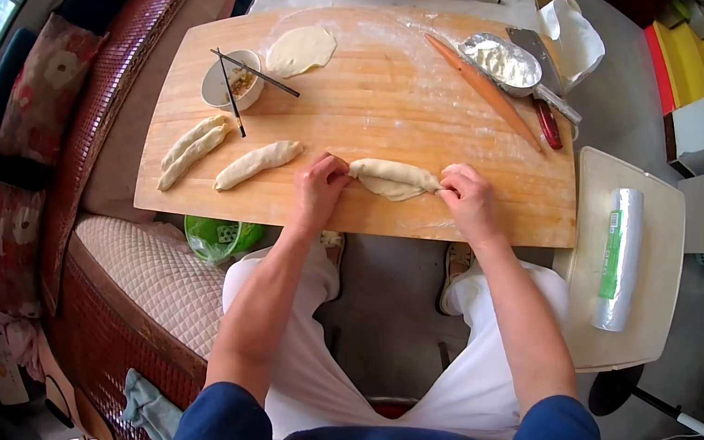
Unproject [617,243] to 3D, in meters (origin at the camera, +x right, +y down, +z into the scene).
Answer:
(0.528, 0.053, 0.389)

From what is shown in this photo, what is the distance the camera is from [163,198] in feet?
1.717

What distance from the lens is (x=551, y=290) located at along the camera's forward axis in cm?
34.3

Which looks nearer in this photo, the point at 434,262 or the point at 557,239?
the point at 557,239

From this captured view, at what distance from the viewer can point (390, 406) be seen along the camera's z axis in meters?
0.464

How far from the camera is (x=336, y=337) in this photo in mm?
862

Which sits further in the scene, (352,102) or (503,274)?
(352,102)

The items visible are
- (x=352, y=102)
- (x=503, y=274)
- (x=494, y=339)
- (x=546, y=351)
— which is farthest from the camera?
(x=352, y=102)

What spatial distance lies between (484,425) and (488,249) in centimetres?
28.9

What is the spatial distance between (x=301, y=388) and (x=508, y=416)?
32.4 centimetres

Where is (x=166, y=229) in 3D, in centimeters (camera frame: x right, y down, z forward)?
(-67.0, 3.8, 87.6)

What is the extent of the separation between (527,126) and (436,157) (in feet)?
0.648

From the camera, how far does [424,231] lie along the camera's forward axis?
451mm

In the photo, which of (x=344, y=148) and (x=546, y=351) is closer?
(x=546, y=351)

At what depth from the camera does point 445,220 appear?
45.5 cm

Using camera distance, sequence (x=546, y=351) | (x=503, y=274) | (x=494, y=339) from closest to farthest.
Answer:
1. (x=546, y=351)
2. (x=503, y=274)
3. (x=494, y=339)

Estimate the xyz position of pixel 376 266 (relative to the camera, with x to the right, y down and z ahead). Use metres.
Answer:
(0.079, 0.154, 0.941)

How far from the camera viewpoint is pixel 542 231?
0.429 m

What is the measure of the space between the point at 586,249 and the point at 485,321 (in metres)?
0.270

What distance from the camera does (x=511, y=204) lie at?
1.450ft

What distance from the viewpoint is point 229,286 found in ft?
1.399

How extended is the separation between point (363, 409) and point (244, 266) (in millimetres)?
301

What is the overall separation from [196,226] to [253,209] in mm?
402
